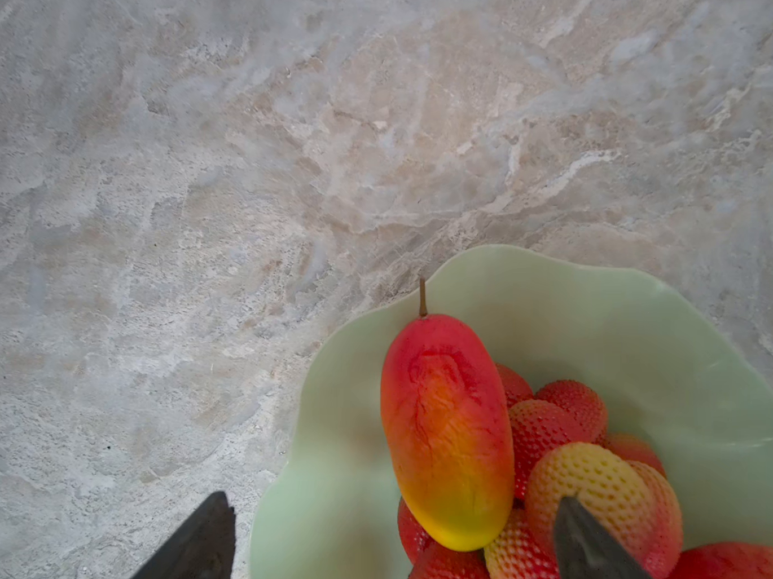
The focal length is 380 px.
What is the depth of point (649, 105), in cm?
24.2
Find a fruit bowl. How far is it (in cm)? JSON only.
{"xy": [643, 336], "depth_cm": 17.1}
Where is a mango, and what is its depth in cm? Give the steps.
Location: (447, 437)
Edges: (389, 447), (508, 417)
Size in pixels = sqrt((508 - 389)^2 + (447 - 417)^2) = 123 px
Actual size: about 4.3 cm
Depth = focal length * actual size / size in pixels = 380 * 4.3 / 123 = 13.3 cm
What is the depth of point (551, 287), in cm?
17.3
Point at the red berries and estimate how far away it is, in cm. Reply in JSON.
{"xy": [590, 483], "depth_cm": 11.8}
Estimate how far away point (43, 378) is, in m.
0.213
